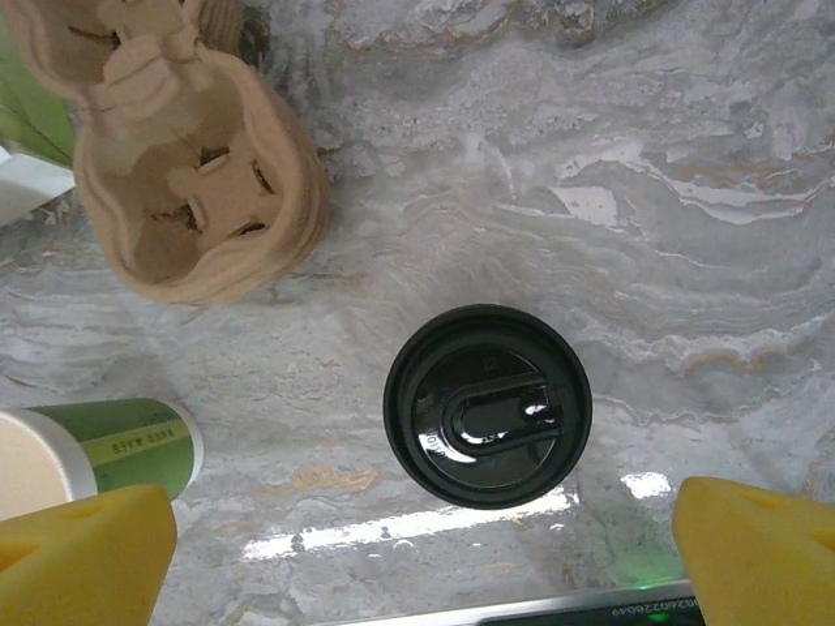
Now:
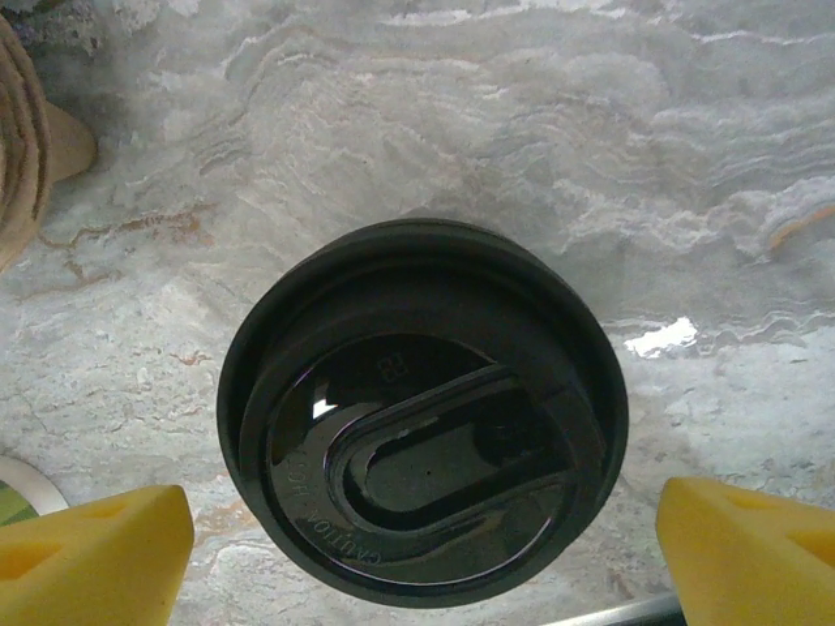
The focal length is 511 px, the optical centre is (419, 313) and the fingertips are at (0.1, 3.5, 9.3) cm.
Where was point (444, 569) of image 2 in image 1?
[489, 475]
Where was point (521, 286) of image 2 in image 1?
[553, 344]
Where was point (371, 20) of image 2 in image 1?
[491, 203]
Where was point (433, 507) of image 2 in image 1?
[491, 437]
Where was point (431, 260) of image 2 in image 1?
[515, 323]
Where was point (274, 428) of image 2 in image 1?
[425, 381]
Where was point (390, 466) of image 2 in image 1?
[476, 410]
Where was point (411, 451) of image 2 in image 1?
[488, 405]
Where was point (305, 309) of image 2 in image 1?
[453, 332]
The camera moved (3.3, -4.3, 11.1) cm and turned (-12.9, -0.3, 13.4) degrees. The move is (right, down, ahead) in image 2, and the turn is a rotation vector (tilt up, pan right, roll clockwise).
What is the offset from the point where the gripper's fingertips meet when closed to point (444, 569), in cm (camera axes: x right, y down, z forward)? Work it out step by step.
Match in image 1: (489, 475)
Lens distortion: small
Without the rotation = (489, 475) rotated by (12.9, 0.3, -13.4) degrees = (510, 336)
Disparity in y = 336 − 569 = -233 px
Pixels from centre = 336 − 313 = 23 px
Depth = (focal length × move down − pixels from centre × move ahead) / disparity = (511 × (-4.3) − 23 × 11.1) / (-233) = (-2197.3 − 255.3) / (-233) = -2452.6 / (-233) = 10.5 cm
Right of the camera = (x − centre x) × depth / focal length = (444 − 419) × 10.5 / 511 = 0.5 cm
Down from the camera = (y − centre y) × depth / focal length = (569 − 313) × 10.5 / 511 = 5.3 cm
From the fingertips = (right, down, depth) − fingertips = (0.5, 5.3, 10.5) − (0.1, 3.5, 9.3) = (0.4, 1.8, 1.2) cm
Between the fingers? no
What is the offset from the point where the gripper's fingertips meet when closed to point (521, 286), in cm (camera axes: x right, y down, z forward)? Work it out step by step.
Match in image 1: (553, 344)
Lens distortion: small
Without the rotation = (553, 344) rotated by (12.9, 0.3, -13.4) degrees = (548, 196)
Disparity in y = 196 − 286 = -90 px
Pixels from centre = 196 − 313 = -117 px
Depth = (focal length × move down − pixels from centre × move ahead) / disparity = (511 × (-4.3) − (-117) × 11.1) / (-90) = (-2197.3 − (-1298.7)) / (-90) = -898.6 / (-90) = 10.0 cm
Right of the camera = (x − centre x) × depth / focal length = (521 − 419) × 10.0 / 511 = 2.0 cm
Down from the camera = (y − centre y) × depth / focal length = (286 − 313) × 10.0 / 511 = -0.5 cm
From the fingertips = (right, down, depth) − fingertips = (2.0, -0.5, 10.0) − (0.1, 3.5, 9.3) = (1.9, -4.0, 0.7) cm
Between the fingers? no
